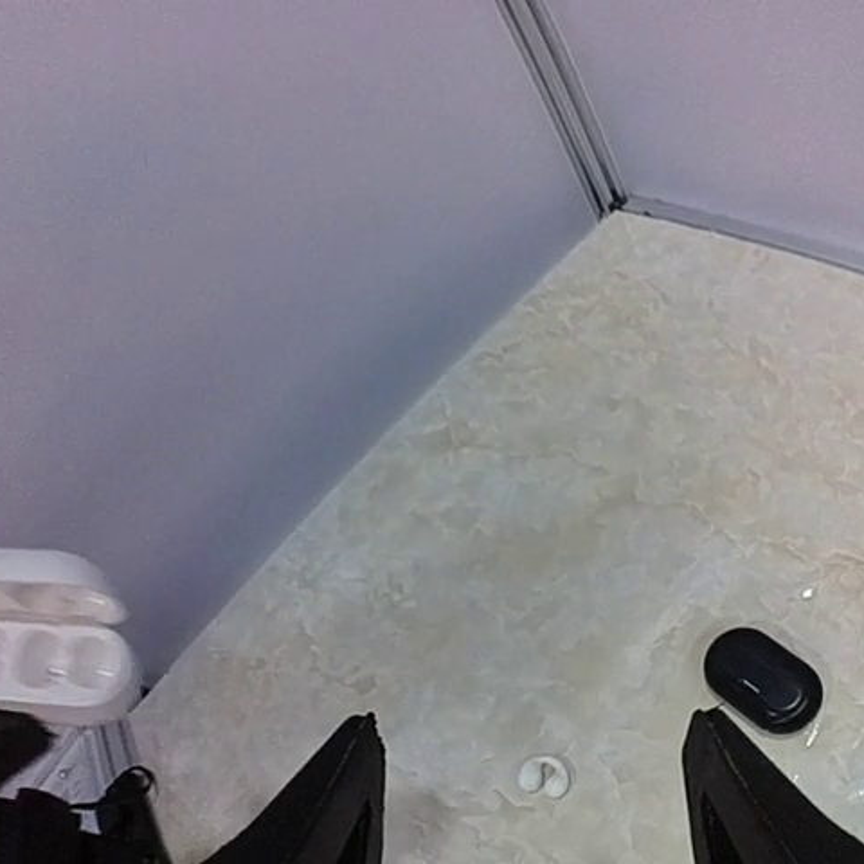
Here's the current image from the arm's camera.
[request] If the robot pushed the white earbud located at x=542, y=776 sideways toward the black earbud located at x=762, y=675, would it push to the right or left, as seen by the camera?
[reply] Right.
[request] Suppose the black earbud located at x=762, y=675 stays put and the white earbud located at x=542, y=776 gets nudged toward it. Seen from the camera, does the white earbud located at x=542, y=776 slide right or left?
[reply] Right.
